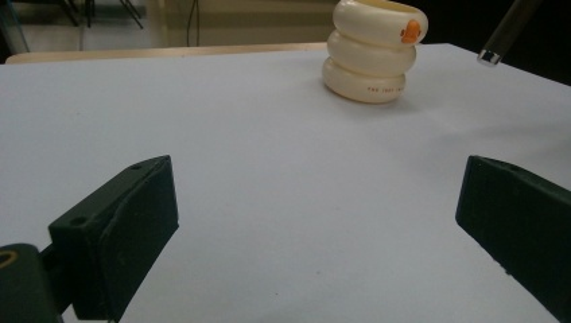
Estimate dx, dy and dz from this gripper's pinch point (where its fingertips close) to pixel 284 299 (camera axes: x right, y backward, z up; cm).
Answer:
(-1.0, -3.5, -6.7)

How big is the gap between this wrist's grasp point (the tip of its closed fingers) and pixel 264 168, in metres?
0.12

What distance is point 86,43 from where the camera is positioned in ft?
7.61

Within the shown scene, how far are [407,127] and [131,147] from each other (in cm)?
26.5

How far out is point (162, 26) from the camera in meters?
1.41

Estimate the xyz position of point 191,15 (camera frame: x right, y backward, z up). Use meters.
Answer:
(-0.448, -1.388, 0.700)

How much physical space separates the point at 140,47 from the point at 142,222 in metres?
2.74

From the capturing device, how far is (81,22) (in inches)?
107.68

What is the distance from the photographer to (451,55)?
0.57 metres

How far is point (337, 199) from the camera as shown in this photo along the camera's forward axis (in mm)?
209

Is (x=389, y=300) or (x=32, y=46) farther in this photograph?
(x=32, y=46)

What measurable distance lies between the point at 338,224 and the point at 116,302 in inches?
5.80

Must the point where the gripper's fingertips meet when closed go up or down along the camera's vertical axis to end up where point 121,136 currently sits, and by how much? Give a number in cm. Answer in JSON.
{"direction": "up", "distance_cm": 2.2}

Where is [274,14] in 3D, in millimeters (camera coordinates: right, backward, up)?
(-61, -1521, 772)

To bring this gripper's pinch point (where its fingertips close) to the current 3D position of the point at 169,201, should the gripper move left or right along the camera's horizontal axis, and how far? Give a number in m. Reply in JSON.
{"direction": "left", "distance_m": 0.044}

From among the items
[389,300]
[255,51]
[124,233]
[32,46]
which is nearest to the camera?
[124,233]

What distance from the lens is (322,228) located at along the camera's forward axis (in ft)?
0.61

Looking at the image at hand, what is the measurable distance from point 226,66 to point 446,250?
0.33 m

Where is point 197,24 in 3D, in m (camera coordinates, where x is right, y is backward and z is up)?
(-0.431, -1.419, 0.668)

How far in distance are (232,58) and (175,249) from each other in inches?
12.53

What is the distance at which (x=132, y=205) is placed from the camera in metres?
0.07

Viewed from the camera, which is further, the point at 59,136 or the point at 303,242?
the point at 59,136

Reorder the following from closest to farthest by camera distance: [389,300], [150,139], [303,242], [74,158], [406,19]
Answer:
[389,300] < [303,242] < [74,158] < [150,139] < [406,19]

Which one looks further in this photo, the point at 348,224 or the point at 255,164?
the point at 255,164

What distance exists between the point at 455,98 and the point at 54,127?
1.485 feet

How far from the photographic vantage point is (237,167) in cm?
22.3

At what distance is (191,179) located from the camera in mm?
206
